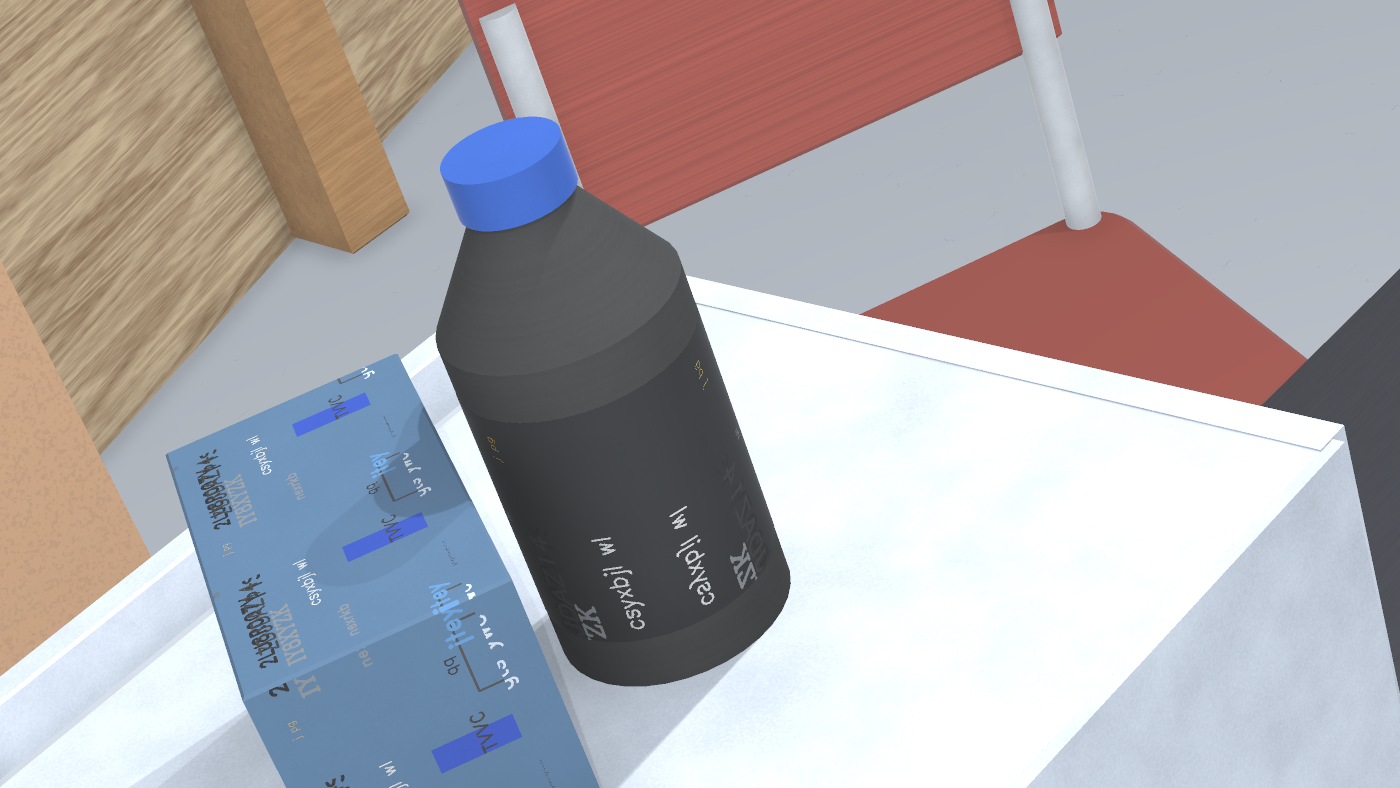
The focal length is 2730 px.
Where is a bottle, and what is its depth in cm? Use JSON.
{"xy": [602, 418], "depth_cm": 64.6}
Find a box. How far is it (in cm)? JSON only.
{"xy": [370, 599], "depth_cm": 61.4}
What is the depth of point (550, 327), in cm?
63.8
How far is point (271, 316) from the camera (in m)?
3.44
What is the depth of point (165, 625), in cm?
83.4
